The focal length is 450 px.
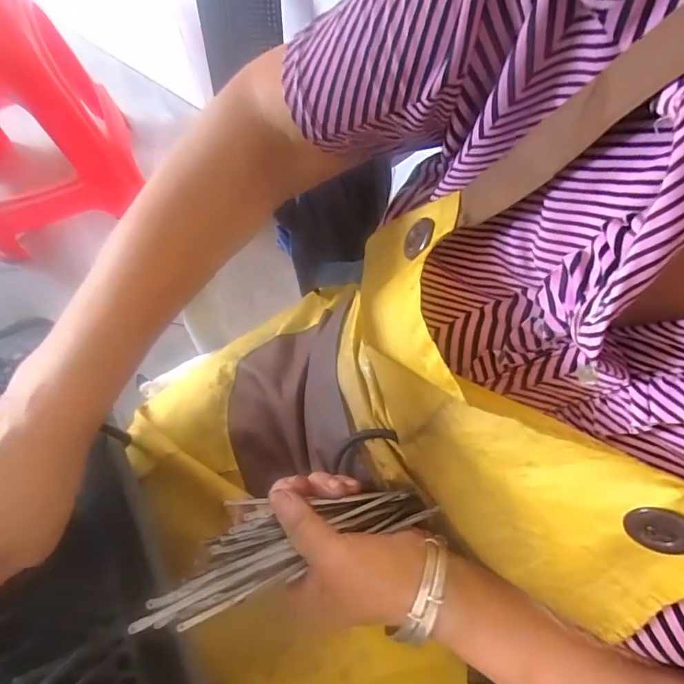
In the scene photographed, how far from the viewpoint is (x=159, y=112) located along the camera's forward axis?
1045mm

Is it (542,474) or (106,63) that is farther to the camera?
(106,63)

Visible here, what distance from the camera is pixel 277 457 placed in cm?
36.6

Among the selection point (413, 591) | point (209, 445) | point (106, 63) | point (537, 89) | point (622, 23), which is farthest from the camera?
point (106, 63)

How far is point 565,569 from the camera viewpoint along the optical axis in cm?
21.6

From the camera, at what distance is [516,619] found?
0.782 ft

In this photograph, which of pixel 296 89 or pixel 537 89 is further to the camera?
pixel 296 89

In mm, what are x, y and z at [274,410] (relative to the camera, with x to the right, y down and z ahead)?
(-57, 58, 377)

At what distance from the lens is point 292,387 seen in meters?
0.379

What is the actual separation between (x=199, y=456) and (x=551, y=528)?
28.9 cm

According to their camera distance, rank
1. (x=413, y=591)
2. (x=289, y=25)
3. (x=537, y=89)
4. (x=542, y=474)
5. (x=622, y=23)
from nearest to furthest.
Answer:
(x=622, y=23) < (x=537, y=89) < (x=542, y=474) < (x=413, y=591) < (x=289, y=25)

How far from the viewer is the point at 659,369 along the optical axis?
0.172 meters

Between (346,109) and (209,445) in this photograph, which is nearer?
(346,109)

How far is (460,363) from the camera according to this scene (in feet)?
0.818

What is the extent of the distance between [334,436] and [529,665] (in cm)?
16.9

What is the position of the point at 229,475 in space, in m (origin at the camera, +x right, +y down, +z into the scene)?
(-0.097, 0.115, 0.384)

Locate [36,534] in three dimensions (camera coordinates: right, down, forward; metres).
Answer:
(-0.138, 0.087, 0.201)

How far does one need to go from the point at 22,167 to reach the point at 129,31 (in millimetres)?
388

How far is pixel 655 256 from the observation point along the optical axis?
0.133 m

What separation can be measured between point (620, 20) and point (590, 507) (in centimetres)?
18.7

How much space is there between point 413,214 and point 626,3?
136 millimetres

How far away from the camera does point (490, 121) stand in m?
0.198

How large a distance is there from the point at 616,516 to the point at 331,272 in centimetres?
27.8
